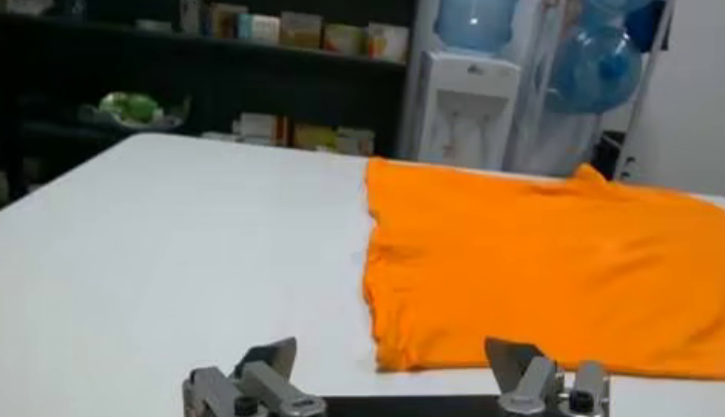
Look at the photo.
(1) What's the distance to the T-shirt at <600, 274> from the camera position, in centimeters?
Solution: 47.8 cm
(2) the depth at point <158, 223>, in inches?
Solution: 19.1 in
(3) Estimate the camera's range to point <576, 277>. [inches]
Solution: 18.3 in
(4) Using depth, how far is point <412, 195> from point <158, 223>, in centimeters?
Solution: 29.2 cm
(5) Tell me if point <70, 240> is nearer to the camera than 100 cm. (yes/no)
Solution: yes
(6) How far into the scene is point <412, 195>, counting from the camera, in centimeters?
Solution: 62.4 cm
